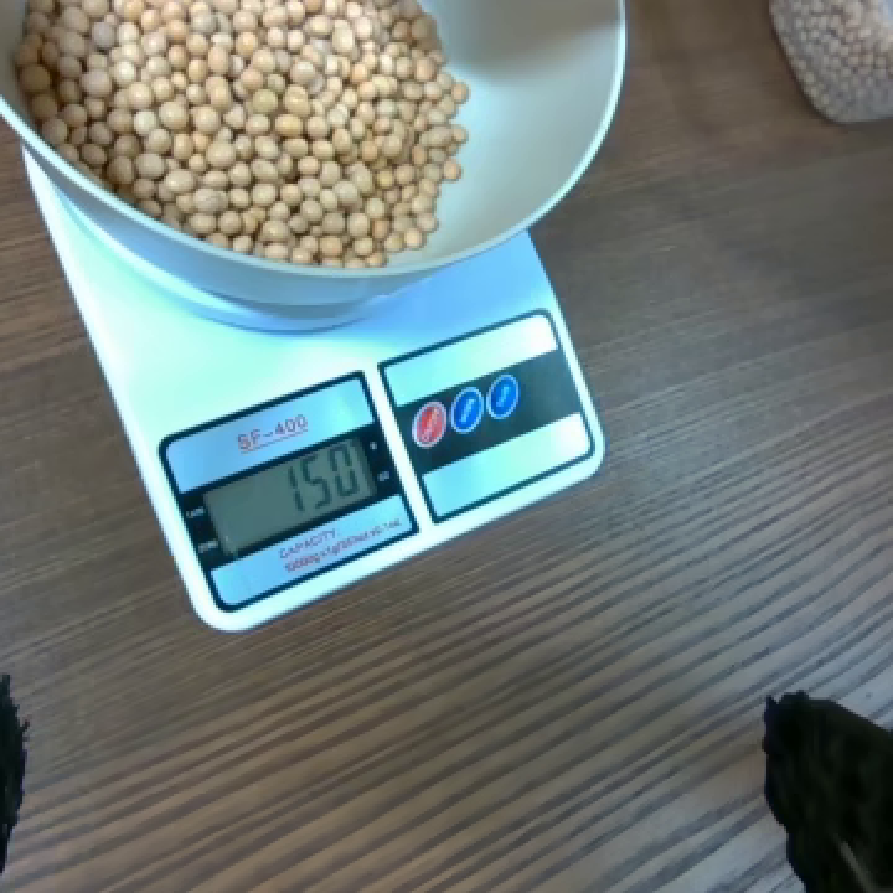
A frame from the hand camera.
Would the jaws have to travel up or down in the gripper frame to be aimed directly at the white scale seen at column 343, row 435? down
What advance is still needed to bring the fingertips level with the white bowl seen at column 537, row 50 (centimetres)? 19.7
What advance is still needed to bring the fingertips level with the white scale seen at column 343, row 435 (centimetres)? 16.1
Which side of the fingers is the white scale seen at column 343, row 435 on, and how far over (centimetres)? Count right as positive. -2.2
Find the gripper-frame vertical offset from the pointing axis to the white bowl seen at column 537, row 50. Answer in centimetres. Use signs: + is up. 7.4
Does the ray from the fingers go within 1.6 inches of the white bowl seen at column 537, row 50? No.
